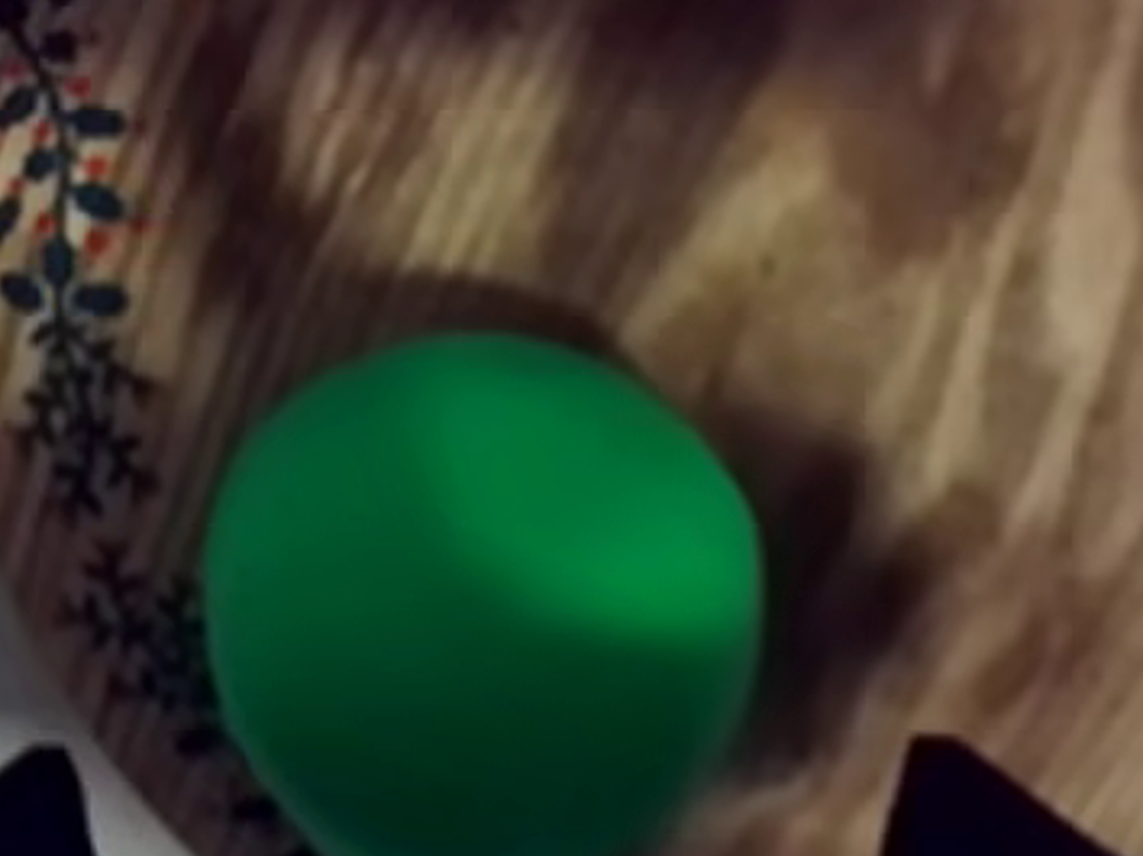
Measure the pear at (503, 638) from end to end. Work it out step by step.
Actual size ~ 6.4 cm
Edges: (304, 388), (657, 830)
Size in the image = sqrt((657 - 304)**2 + (830 - 388)**2) = 566 px
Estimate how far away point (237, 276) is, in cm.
16.5
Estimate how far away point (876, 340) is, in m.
0.17
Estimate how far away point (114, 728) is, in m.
0.18
